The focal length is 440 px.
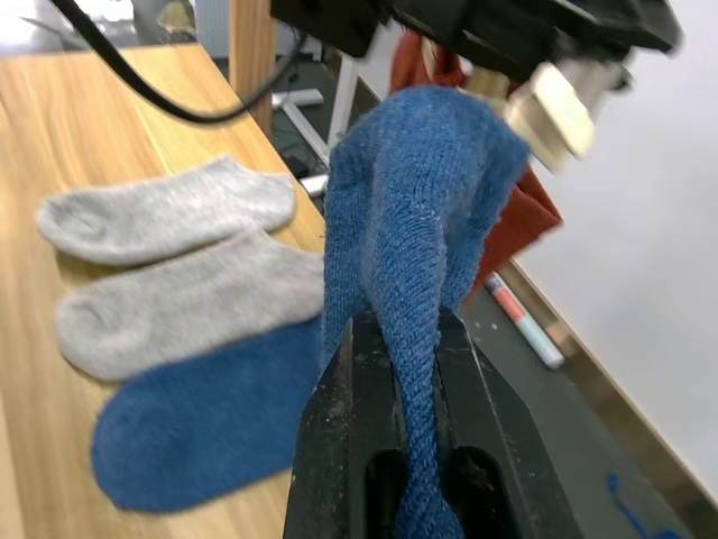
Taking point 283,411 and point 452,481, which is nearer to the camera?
point 452,481

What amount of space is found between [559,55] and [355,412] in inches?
4.55

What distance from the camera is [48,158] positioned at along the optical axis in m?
0.368

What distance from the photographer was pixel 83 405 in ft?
0.830

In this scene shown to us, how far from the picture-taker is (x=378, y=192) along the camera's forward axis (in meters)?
0.091

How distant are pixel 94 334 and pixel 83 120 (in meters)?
0.246

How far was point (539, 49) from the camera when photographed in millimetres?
126

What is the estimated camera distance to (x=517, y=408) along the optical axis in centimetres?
6.6

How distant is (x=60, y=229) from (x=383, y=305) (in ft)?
1.036

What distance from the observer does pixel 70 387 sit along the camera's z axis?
25.8 centimetres

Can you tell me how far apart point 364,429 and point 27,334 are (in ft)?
0.986

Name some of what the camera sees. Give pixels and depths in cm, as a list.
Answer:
- blue sock (421, 202): 8.5 cm

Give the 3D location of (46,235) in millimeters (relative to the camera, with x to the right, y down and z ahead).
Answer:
(-216, -20, 295)

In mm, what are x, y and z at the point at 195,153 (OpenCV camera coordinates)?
(-156, -104, 408)

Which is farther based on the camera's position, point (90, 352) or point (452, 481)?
point (90, 352)

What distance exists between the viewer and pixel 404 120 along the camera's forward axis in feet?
0.308

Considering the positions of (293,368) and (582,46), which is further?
(293,368)

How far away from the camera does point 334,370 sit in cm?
7.4
